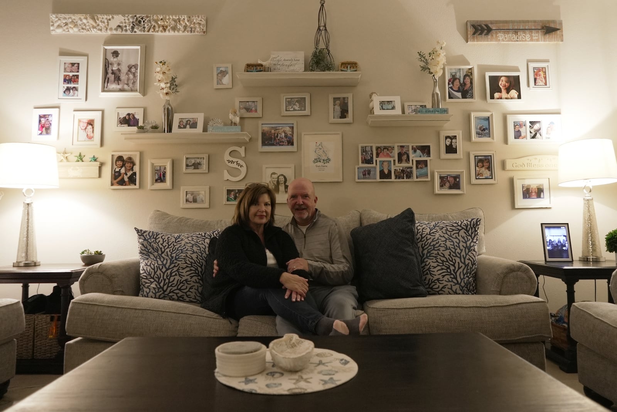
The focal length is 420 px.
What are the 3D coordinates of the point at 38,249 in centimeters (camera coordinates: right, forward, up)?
(-198, 306, -32)

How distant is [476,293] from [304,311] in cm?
107

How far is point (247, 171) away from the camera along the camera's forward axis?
123 inches

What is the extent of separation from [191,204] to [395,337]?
2122 millimetres

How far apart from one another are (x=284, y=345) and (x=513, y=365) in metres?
0.60

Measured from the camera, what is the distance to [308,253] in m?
2.39

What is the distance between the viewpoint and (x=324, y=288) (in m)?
2.23

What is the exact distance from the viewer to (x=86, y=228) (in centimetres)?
309

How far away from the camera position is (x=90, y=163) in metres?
3.08

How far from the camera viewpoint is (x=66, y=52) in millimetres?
3205

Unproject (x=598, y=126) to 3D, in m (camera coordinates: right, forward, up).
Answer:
(2.18, 3.12, 0.60)

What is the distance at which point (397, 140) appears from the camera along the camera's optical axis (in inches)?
123

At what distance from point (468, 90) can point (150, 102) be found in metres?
2.41

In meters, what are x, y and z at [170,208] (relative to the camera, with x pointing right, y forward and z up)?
(-1.03, 3.11, -0.02)

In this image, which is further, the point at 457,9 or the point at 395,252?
the point at 457,9

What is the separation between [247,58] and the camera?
125 inches

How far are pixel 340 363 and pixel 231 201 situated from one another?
2150 mm

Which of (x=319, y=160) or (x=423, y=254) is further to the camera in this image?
(x=319, y=160)

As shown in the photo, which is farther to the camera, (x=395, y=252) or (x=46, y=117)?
(x=46, y=117)

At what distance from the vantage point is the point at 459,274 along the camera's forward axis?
227cm

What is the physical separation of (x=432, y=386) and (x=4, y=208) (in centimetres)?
336
